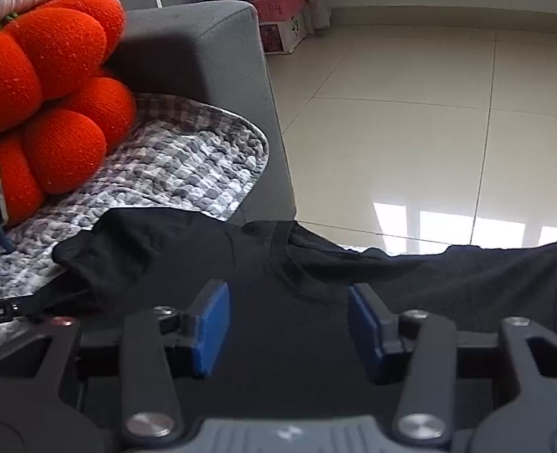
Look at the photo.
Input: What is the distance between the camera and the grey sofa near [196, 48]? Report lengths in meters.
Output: The camera is separated from the grey sofa near [196, 48] by 0.620 meters.
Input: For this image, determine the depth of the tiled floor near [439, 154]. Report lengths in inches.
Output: The camera is separated from the tiled floor near [439, 154] by 45.7 inches.
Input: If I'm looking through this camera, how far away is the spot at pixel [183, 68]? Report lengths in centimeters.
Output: In this image, the depth of the spot at pixel [183, 68] is roughly 64.9 centimeters.
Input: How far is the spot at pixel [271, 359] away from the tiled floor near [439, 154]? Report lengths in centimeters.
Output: A straight line from the spot at pixel [271, 359] to the tiled floor near [439, 154] would be 97.6 centimeters long.
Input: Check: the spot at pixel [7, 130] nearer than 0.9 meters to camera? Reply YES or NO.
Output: YES
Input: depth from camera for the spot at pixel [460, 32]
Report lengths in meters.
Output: In camera coordinates, the spot at pixel [460, 32] has a depth of 1.729 meters.
